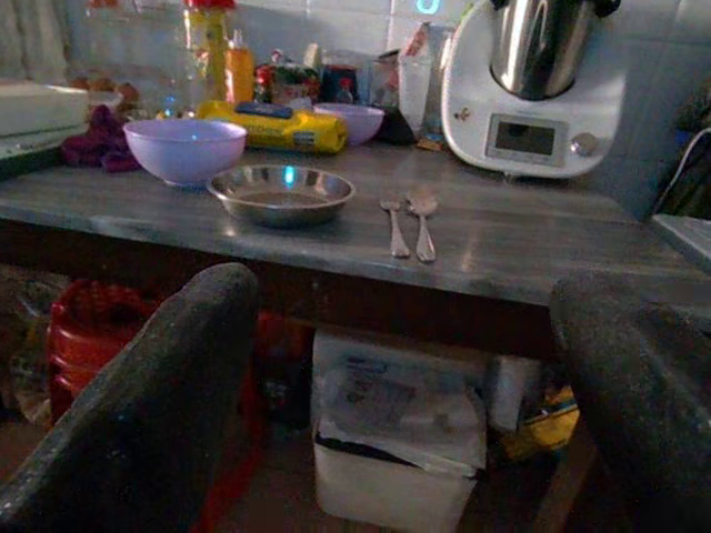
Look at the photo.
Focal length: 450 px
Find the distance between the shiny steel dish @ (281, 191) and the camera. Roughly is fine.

54 centimeters

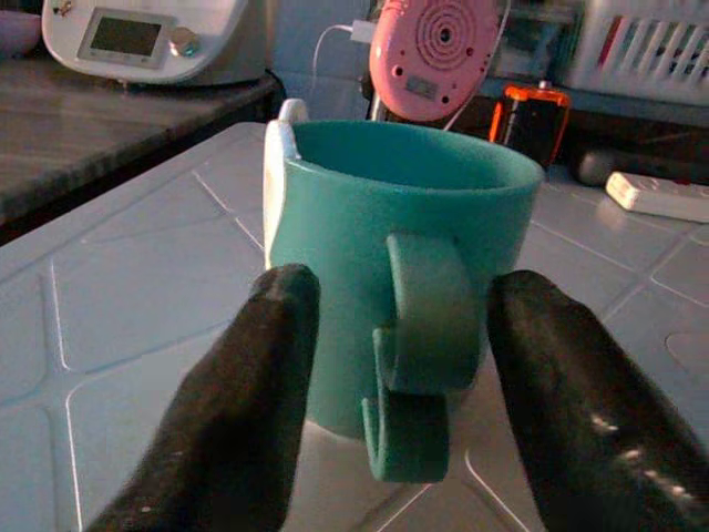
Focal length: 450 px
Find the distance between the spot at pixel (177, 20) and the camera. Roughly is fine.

61 centimeters

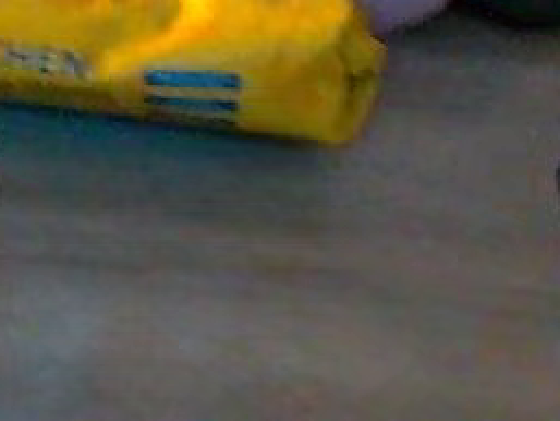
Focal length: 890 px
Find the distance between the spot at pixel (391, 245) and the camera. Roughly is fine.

30 centimeters

